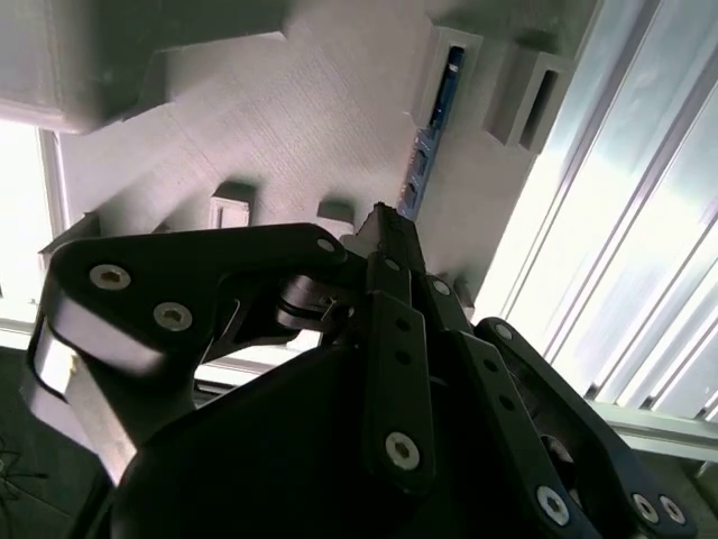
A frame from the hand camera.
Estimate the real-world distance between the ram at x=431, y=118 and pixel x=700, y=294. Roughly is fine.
About 188 mm apart.

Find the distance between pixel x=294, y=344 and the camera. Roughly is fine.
263 mm.

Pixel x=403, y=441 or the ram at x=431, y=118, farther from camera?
I'd go with the ram at x=431, y=118.

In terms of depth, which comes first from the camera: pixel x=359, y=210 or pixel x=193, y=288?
Pixel x=193, y=288, it seems.

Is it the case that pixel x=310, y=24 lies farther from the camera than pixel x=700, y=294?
No.

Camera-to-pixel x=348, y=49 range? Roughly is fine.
It's roughly 176 mm from the lens.

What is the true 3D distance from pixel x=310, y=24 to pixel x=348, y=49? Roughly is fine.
About 17 mm, straight-line.

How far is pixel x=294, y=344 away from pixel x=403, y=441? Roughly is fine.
Around 201 mm.

